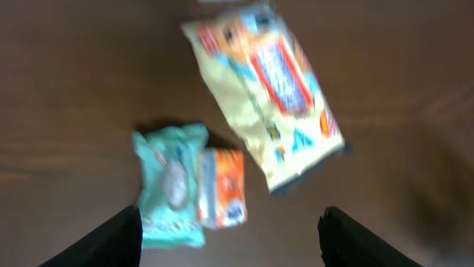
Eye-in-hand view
To grab the teal packet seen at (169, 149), do I steer left or right?
=> left
Along the approach vector, what's the offset from the TCP to the teal packet (cm)? A rough figure will do. Just the number.
=> 16
